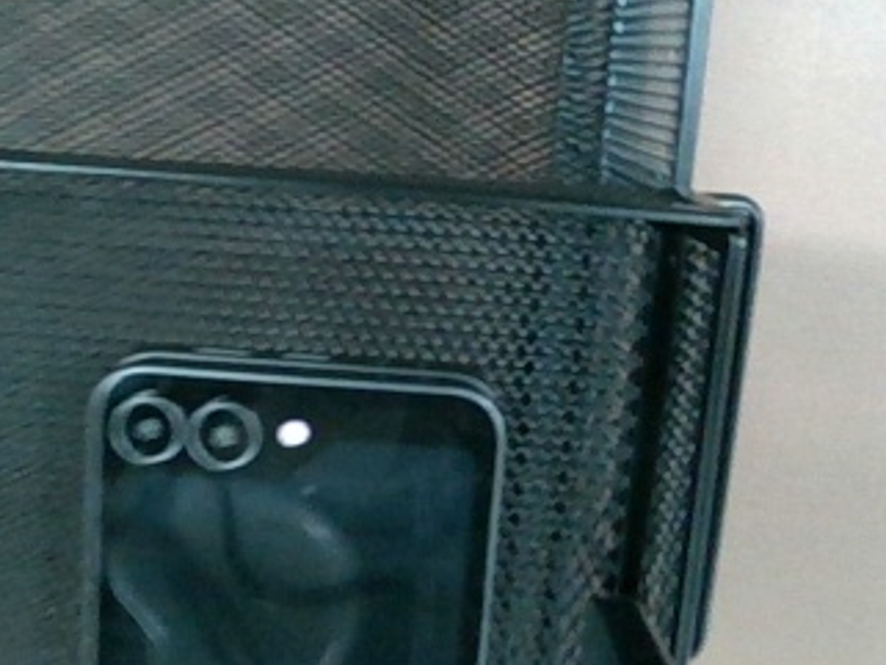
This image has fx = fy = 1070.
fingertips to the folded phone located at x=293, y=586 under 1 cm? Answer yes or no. no
